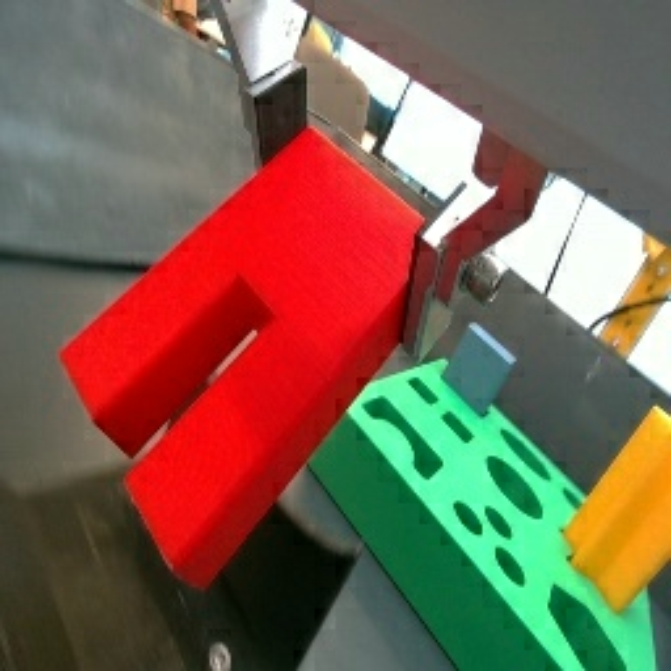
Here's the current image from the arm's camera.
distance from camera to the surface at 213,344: 131 millimetres.
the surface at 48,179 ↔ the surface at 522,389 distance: 533 millimetres.
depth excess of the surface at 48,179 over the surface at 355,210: 183 millimetres.
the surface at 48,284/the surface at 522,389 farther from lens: The surface at 522,389.
